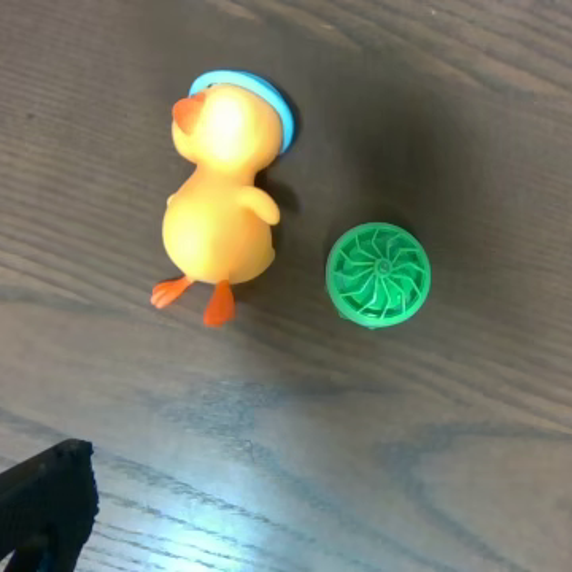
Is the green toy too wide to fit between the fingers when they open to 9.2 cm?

No

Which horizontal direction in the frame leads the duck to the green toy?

Right

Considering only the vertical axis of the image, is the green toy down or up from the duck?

Down

